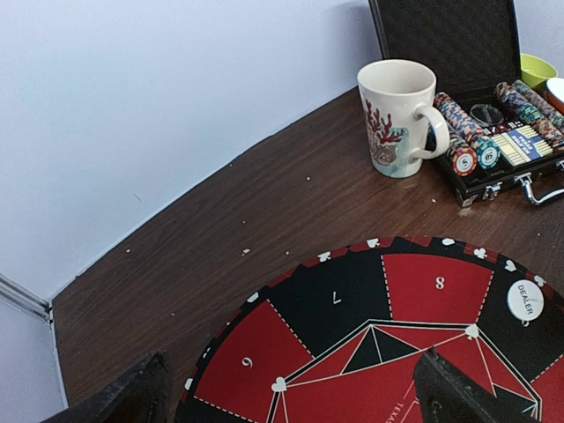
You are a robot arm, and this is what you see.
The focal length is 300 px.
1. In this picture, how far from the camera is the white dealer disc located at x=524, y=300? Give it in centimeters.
24.5 centimeters
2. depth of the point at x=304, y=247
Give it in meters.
0.361 meters
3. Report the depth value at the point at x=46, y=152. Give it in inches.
12.4 inches
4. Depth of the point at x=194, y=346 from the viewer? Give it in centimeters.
31.4 centimeters
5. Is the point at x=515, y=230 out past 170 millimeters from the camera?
Yes
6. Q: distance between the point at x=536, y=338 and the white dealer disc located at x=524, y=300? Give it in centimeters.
4.4 centimeters
